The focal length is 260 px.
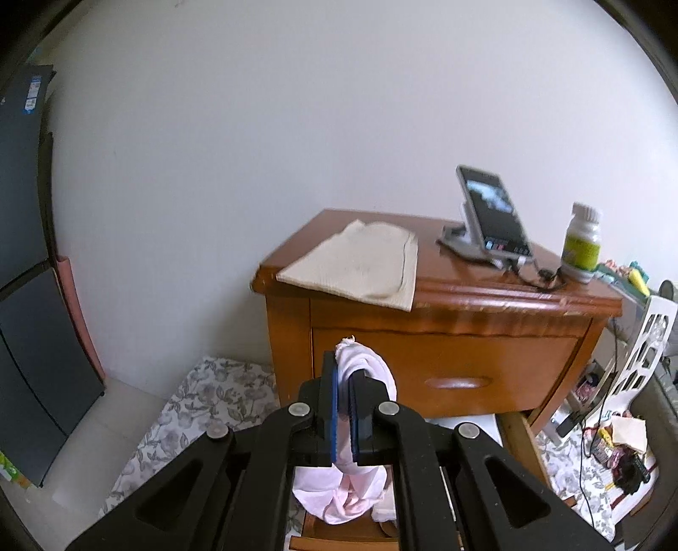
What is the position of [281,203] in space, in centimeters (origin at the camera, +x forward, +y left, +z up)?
(57.6, 13.5, 20.2)

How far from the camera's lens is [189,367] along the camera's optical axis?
2.965 ft

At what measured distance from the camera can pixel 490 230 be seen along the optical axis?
24.6 centimetres

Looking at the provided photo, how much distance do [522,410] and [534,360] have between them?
119 mm

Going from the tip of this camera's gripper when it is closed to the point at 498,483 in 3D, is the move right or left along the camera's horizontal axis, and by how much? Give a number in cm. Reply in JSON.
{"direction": "right", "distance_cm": 4.3}

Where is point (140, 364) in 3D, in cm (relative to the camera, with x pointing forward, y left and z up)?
(97.1, 97.9, -36.8)

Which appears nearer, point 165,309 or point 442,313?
point 442,313

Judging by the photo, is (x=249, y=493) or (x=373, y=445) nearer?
(x=249, y=493)

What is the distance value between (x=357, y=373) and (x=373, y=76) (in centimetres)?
58.8

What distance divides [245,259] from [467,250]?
0.560 metres

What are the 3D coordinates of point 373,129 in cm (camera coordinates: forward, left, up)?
(47.4, -7.4, 34.0)

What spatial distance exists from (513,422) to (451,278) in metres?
0.377

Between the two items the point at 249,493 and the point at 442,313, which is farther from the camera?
the point at 442,313

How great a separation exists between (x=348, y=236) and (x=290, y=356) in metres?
0.159

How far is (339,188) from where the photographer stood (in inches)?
21.35

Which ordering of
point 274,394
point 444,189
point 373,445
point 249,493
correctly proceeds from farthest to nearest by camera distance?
point 274,394
point 444,189
point 373,445
point 249,493

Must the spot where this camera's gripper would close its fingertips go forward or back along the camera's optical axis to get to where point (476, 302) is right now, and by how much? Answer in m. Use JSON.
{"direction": "forward", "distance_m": 0.074}

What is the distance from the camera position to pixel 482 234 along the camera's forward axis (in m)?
0.244

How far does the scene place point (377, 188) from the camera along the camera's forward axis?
20.92 inches

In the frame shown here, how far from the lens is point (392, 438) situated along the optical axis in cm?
6.9

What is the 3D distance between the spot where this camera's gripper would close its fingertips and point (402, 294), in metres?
0.071

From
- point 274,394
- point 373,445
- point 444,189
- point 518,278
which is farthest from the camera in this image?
point 274,394

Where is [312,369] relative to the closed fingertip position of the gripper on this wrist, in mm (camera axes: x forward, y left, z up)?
(173, 31, -62)

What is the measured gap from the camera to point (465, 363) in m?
0.289

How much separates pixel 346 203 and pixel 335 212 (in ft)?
0.150

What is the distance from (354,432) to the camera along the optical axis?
0.073 meters

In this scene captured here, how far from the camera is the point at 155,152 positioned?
21.20 inches
